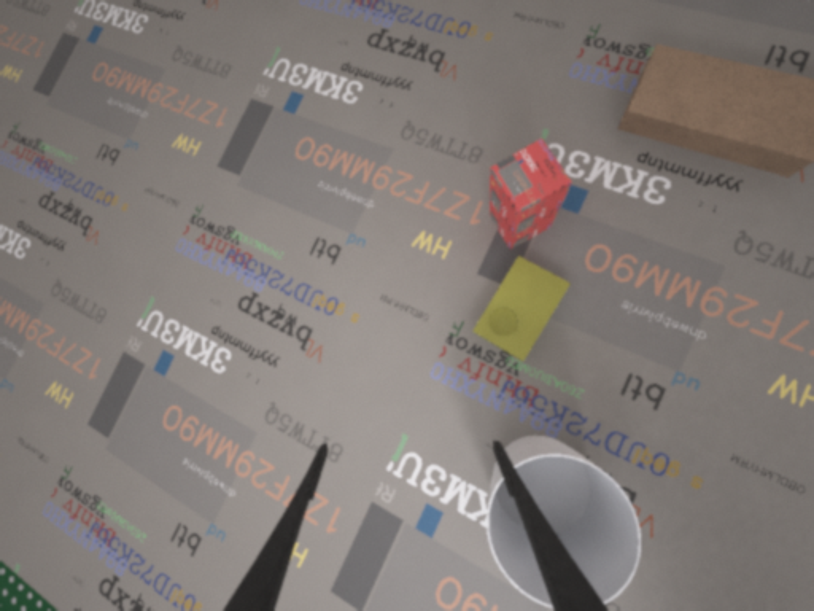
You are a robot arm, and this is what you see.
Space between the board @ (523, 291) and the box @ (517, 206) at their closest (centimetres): 1.3
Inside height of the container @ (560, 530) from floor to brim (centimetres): 10.0
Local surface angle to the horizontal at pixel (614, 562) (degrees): 88
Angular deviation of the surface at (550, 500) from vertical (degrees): 90
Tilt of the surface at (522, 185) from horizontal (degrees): 0
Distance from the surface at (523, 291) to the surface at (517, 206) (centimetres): 10.0
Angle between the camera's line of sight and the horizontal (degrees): 76
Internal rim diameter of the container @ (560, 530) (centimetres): 9.3
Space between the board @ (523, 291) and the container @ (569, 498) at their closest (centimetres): 6.7
